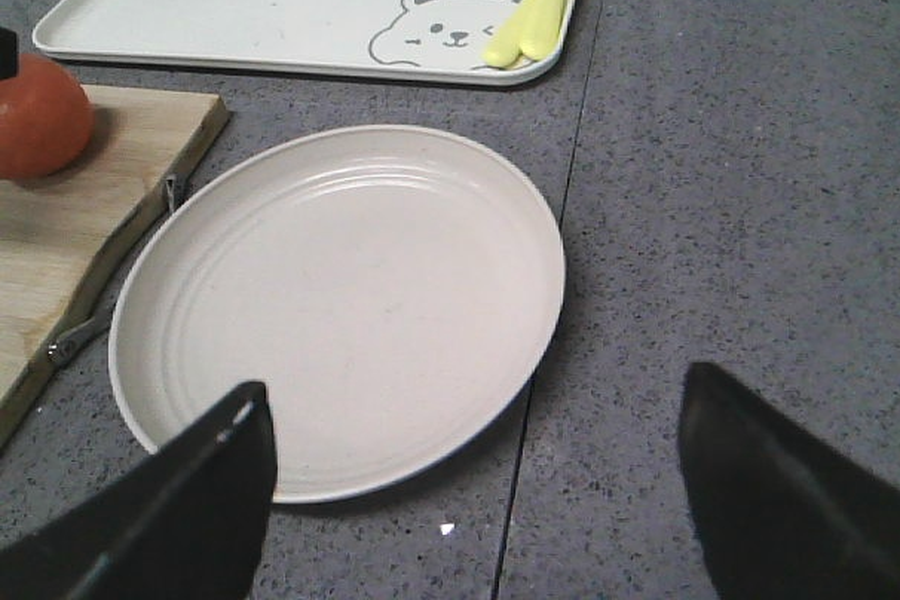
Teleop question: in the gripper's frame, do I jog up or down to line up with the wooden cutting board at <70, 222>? Down.
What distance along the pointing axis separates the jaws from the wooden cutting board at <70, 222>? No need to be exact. 26 centimeters.
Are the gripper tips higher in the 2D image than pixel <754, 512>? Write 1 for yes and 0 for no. 1.
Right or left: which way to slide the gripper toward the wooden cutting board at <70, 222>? Left.
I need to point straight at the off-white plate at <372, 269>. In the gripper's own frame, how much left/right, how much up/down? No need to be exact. Left by 5 centimeters; down by 7 centimeters.
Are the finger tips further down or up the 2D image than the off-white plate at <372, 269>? Down.
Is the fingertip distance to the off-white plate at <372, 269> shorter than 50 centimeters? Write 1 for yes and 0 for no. 1
